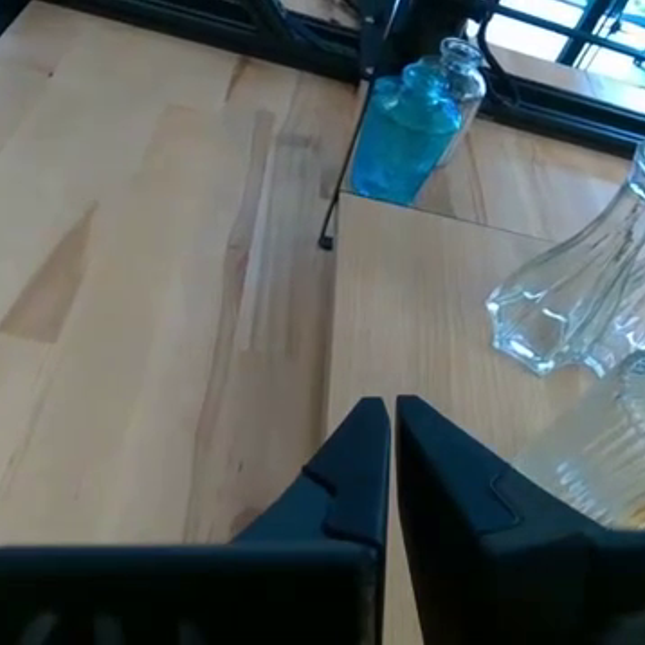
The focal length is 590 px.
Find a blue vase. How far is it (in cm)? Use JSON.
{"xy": [409, 128], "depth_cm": 41.2}
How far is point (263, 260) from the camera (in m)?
0.396
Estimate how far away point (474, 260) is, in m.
0.382
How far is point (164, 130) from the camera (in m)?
0.452
